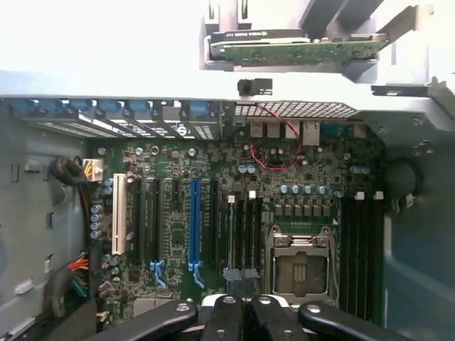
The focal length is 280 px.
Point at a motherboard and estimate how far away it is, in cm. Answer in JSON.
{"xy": [187, 211], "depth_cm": 30.9}
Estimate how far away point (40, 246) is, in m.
0.238
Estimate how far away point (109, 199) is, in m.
0.306
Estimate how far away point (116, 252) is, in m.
0.294
